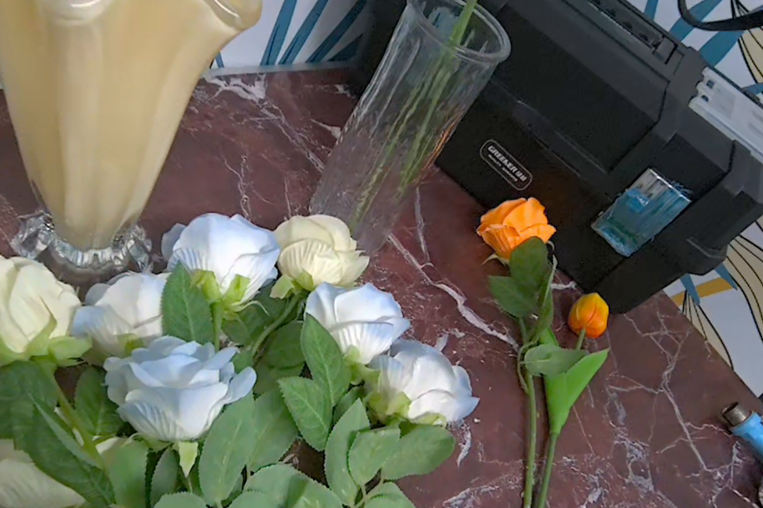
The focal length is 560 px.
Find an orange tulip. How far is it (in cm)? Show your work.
Position in the image: (513, 223)
Endpoints: (487, 242), (544, 211)
Size in the image = √((544 − 487)² + (242 − 211)²) = 65 px
Real size ≈ 6.2 cm
Distance from the camera = focal length × real size ÷ size in the image = 560 × 6.2 ÷ 65 = 53.4 cm
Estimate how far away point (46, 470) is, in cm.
27.0
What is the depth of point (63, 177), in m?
0.310
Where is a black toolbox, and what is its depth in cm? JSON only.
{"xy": [603, 118], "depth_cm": 51.3}
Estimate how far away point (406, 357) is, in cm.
39.4
